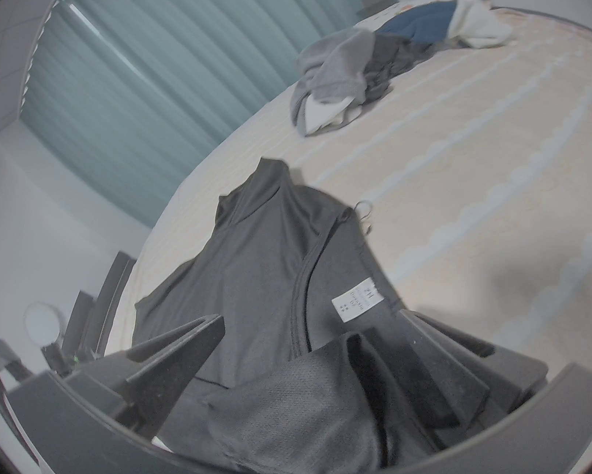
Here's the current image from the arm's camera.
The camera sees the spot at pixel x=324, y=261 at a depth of 16.7 cm.
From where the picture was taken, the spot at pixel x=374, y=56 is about 25.3 cm away.
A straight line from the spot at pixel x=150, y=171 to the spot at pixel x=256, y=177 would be 198.9 cm long.
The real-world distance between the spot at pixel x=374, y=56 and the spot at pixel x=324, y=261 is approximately 39.9 cm.
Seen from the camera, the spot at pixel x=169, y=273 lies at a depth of 41.3 cm.
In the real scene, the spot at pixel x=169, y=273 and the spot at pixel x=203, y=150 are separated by 146.9 cm, point to point.
